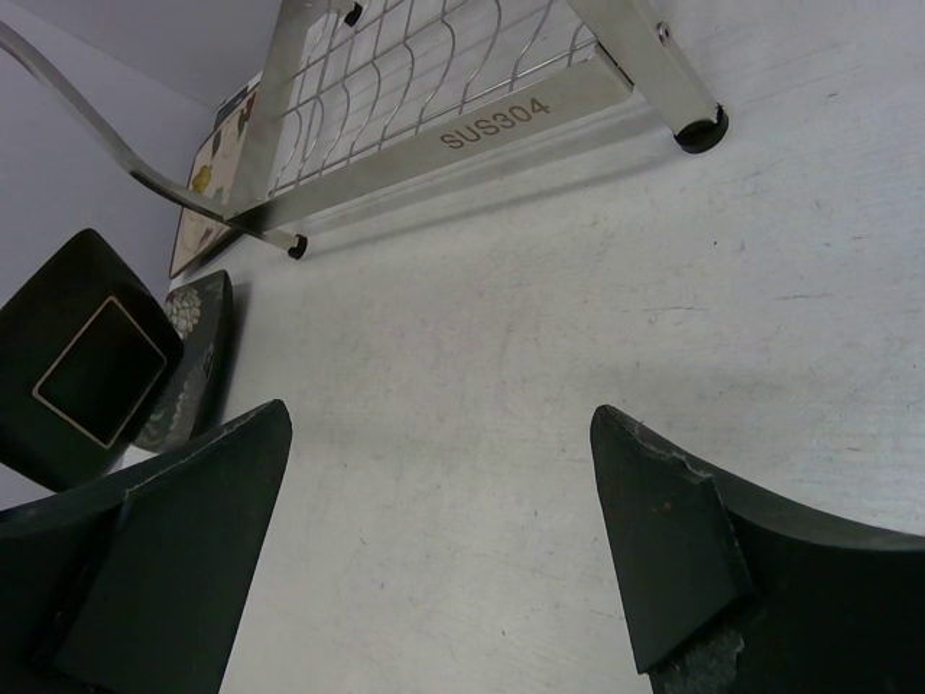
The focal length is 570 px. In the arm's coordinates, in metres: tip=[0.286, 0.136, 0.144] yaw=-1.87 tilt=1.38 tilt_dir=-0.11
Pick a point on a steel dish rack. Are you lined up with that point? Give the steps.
Steel dish rack: at (380, 93)
Going straight down, the gripper lands at: (665, 486)
Error right in the image ≈ -0.199 m
Error up in the image ≈ 0.367 m
Image right, in the arm's axes = (cos(yaw), sin(yaw)) = (cos(-1.87), sin(-1.87)) = (-0.295, -0.956)
Image up, in the arm's axes = (-sin(yaw), cos(yaw)) = (0.956, -0.295)
Move = error right × image right + error up × image up = -0.199 × (-0.295, -0.956) + 0.367 × (0.956, -0.295) = (0.410, 0.082) m
New position = tip + move = (0.286, 0.136) + (0.410, 0.082) = (0.696, 0.218) m
Distance to move = √(0.410² + 0.082²) = 0.418 m
Lined up (within 0.02 m)? 0.418 ≥ 0.02, so no
